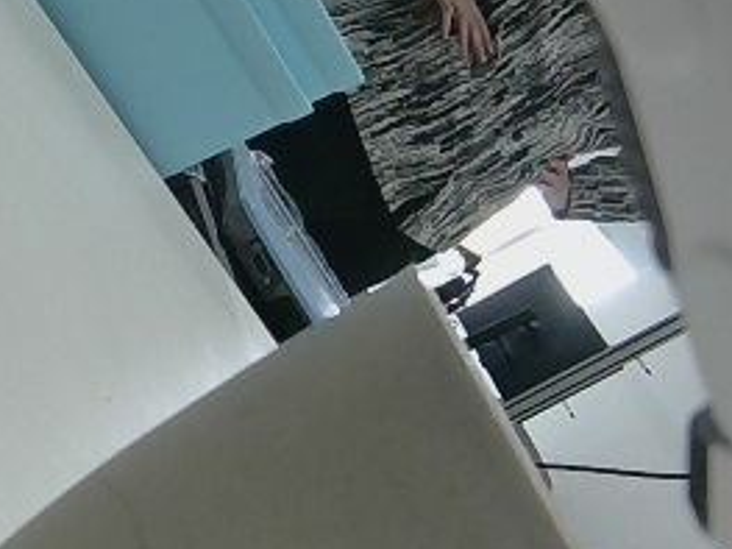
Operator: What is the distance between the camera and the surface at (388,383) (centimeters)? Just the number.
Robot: 19.0
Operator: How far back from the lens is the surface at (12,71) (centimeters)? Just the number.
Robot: 48.5
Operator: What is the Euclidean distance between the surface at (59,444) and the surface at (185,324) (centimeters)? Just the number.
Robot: 21.6
